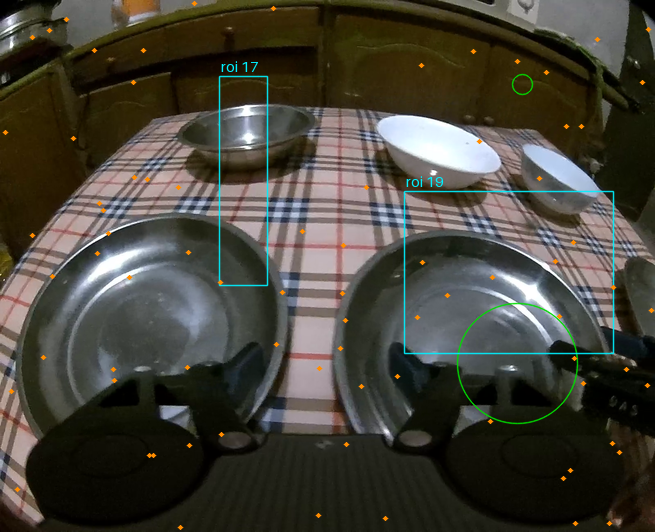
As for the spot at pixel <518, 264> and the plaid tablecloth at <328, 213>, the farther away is the plaid tablecloth at <328, 213>.
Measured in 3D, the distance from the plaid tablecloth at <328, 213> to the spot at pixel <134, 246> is 177 millimetres.
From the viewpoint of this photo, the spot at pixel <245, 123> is 361 millimetres away.
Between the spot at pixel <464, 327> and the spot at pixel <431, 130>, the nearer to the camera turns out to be the spot at pixel <464, 327>.
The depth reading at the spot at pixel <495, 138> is 477 millimetres.
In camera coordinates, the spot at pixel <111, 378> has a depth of 156 millimetres.
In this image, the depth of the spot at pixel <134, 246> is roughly 221 millimetres.
